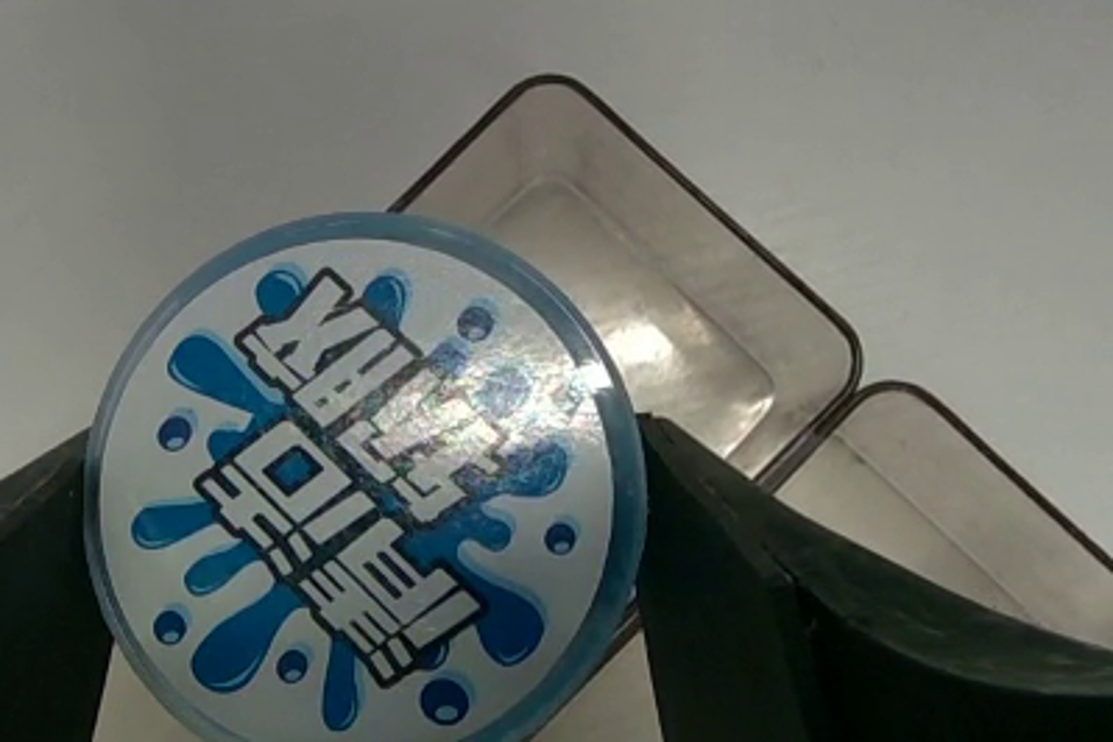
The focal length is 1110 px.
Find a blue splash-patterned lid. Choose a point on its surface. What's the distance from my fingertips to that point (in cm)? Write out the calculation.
Where the fingertips would meet: at (379, 446), depth ≈ 14.9 cm
Blue splash-patterned lid: at (366, 517), depth ≈ 11.2 cm
Ahead = object depth − fingertip depth = 11.2 − 14.9 = -3.7 cm
Right of the fingertips ≈ 0.0 cm
Down from the fingertips ≈ 0.2 cm
Straight-line distance = √(ahead² + right² + down²) = √((-3.7)² + 0.0² + 0.2²) = 3.7 cm
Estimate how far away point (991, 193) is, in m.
0.248
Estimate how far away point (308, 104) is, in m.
0.267
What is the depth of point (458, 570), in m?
0.110
